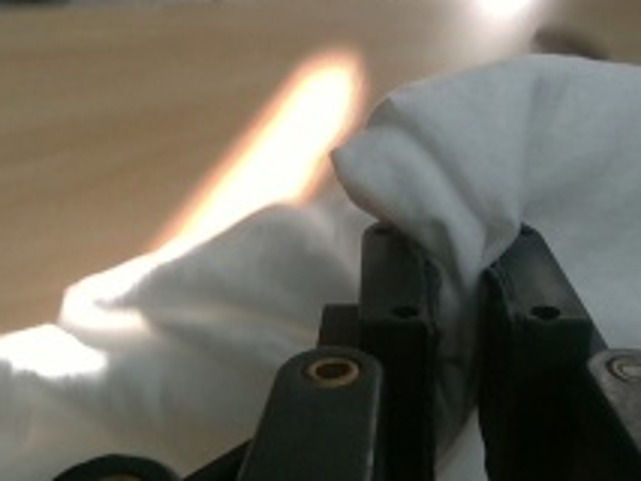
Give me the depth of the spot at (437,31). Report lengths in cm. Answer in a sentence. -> The distance between the lens and the spot at (437,31) is 39.4 centimetres.
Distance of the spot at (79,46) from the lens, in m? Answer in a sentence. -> From the lens, the spot at (79,46) is about 0.330 metres away.
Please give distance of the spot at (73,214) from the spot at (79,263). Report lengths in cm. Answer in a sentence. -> The segment joining the spot at (73,214) and the spot at (79,263) has a length of 2.4 centimetres.
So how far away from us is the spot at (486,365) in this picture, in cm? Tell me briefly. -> The depth of the spot at (486,365) is 8.8 centimetres.
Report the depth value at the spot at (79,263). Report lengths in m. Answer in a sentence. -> Seen from the camera, the spot at (79,263) lies at a depth of 0.245 metres.
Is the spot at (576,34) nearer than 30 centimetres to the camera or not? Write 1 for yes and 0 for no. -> 0
